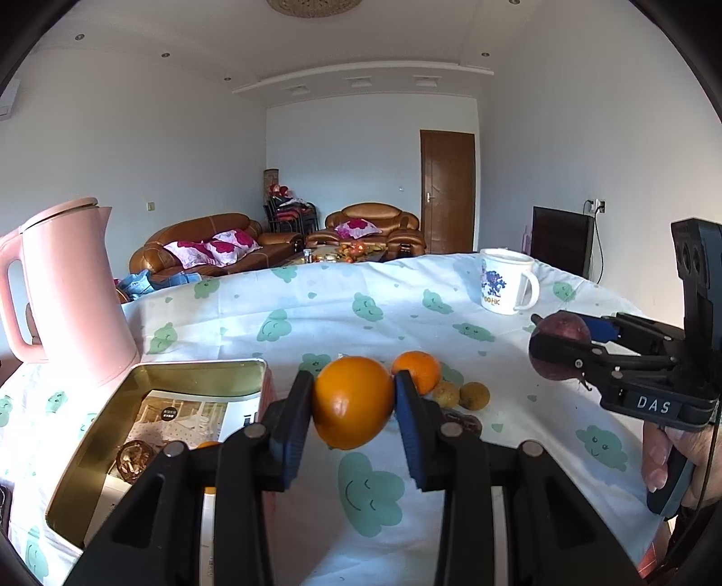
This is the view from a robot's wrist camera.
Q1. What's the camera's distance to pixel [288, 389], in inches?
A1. Maybe 10 in.

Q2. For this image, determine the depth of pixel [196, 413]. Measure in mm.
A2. Close to 215 mm.

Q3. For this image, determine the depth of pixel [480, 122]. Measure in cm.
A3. Around 321 cm.

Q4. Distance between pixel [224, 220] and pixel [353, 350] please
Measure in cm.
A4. Roughly 330 cm.

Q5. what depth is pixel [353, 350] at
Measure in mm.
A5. Roughly 325 mm.

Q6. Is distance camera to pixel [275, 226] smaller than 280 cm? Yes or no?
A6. no

